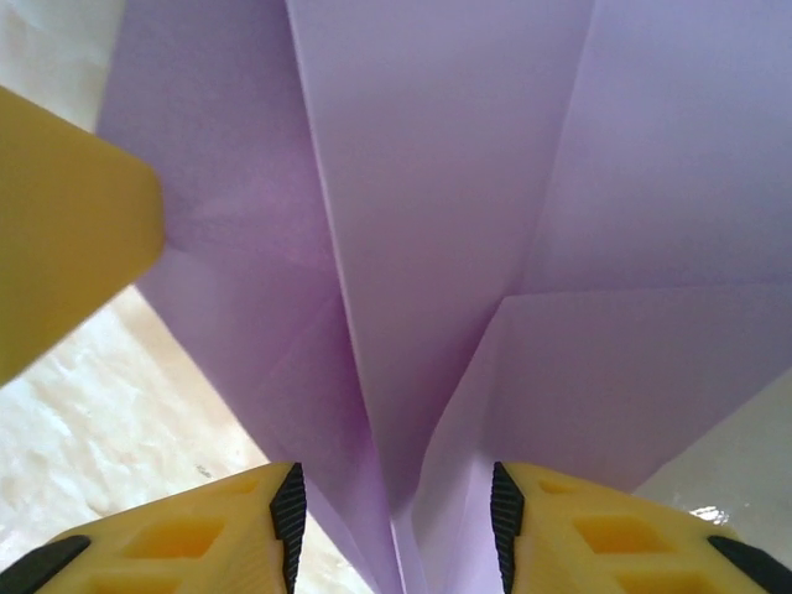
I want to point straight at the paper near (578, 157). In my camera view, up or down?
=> up
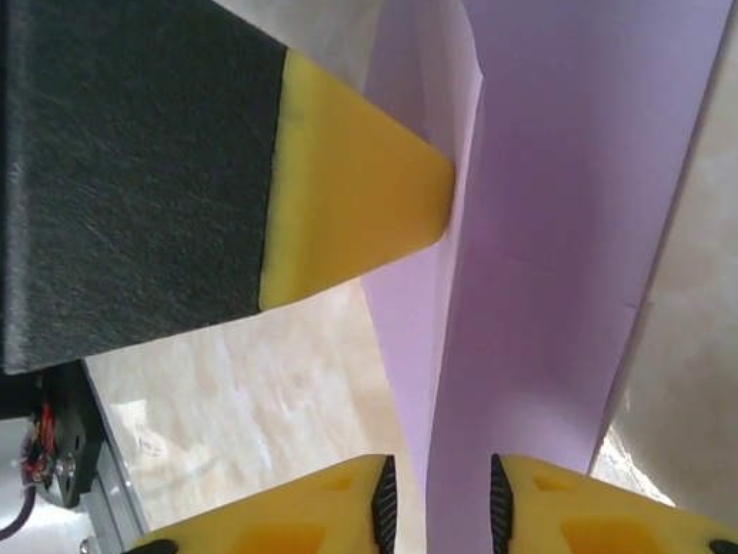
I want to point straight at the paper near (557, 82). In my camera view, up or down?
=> up
